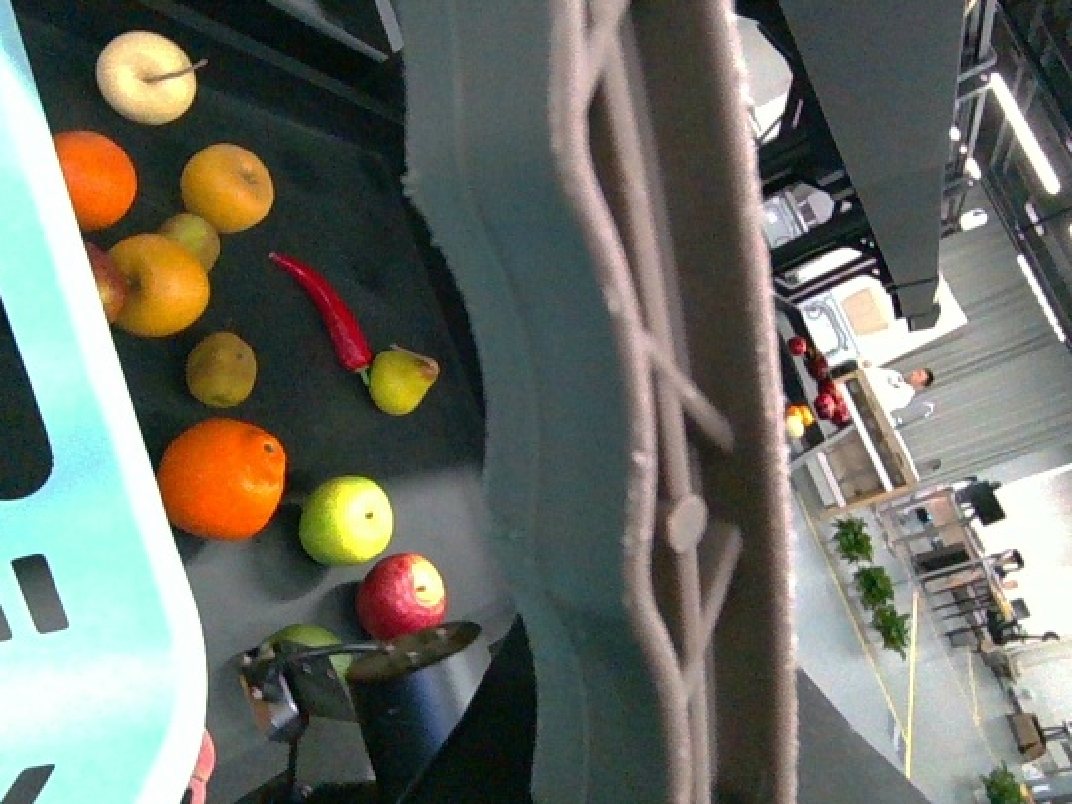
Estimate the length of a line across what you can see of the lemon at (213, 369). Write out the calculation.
Actual size ≈ 5.4 cm
Edge pixels: (187, 369), (256, 369)
Apparent size = 256 - 187 = 69 px
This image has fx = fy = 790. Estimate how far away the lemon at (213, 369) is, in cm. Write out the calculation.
Depth = focal length · actual size / apparent size = 790 · 5.4 / 69 = 61.8 cm
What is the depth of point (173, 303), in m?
0.60
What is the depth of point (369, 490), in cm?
70.2
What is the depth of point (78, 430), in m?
0.20
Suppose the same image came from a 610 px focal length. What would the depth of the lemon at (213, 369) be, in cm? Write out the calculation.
Depth = focal length · actual size / apparent size = 610 · 5.4 / 69 = 47.7 cm
